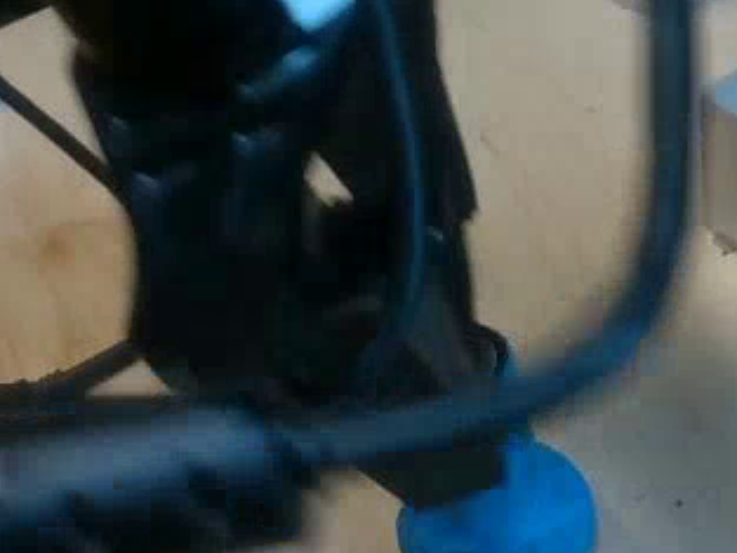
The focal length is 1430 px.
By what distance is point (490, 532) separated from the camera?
0.338 m

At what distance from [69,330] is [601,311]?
168 mm

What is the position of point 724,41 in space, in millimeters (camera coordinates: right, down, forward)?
(126, -84, 510)

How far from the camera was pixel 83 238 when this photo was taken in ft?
1.621

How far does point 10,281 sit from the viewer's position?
1.593ft

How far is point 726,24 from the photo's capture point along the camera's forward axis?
51.8 centimetres

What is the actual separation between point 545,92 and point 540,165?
4.2cm

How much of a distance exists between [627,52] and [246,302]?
327 millimetres

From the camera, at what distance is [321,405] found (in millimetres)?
243

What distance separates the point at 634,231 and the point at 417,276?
0.231m

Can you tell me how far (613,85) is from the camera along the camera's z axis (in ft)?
1.647

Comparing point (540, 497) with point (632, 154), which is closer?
point (540, 497)

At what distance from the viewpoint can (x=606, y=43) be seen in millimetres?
523

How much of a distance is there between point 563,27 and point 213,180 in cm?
35.0

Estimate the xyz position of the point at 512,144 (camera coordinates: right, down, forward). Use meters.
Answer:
(0.049, -0.045, 0.488)

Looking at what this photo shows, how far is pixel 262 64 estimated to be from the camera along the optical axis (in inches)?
7.90

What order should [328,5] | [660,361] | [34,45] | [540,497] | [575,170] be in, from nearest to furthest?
[328,5], [540,497], [660,361], [575,170], [34,45]

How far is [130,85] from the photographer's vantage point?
0.677 ft

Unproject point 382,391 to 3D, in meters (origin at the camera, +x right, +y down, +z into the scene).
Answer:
(0.002, 0.020, 0.247)

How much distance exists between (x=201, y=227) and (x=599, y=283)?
0.237 meters

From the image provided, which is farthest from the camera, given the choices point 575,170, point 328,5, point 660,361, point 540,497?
point 575,170

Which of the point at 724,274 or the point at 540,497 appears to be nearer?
the point at 540,497

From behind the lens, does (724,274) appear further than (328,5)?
Yes
